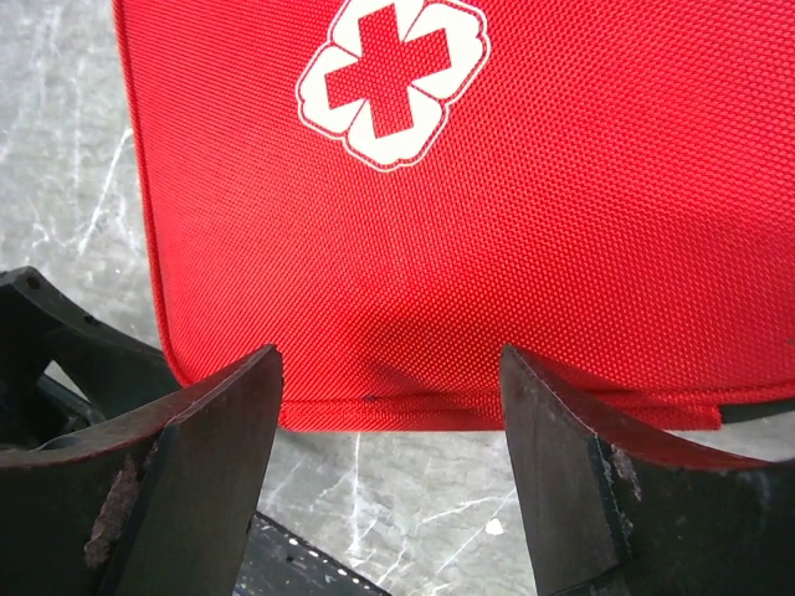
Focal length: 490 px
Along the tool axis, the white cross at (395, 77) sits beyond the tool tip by 3 in.
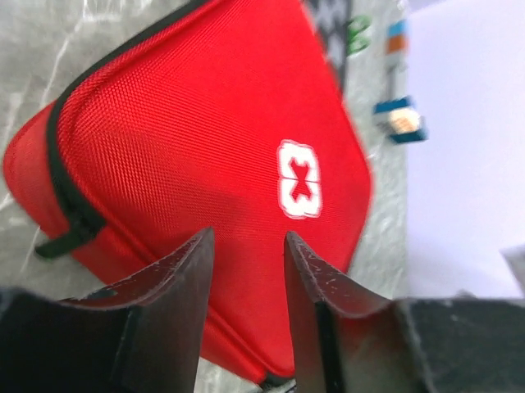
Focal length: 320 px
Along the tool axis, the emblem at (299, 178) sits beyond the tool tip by 3 in.
